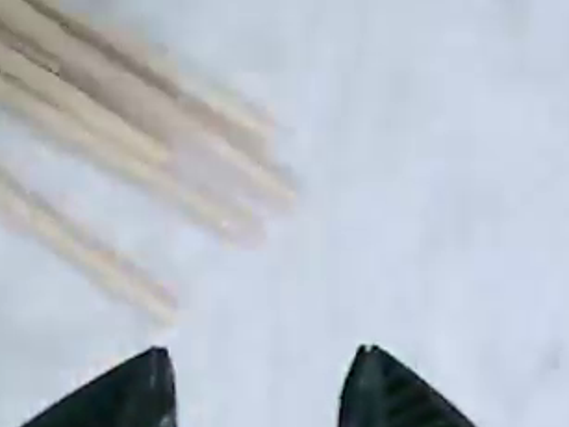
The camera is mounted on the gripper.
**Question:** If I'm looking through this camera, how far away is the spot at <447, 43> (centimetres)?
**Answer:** Estimated at 21 cm.

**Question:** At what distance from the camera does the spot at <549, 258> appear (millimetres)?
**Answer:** I'd estimate 223 mm.

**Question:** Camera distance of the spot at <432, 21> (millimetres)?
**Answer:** I'd estimate 211 mm.

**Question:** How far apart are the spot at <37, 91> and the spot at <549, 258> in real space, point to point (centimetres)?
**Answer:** About 14 cm apart.

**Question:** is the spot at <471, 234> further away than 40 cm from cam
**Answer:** no

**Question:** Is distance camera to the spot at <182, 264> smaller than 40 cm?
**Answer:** yes

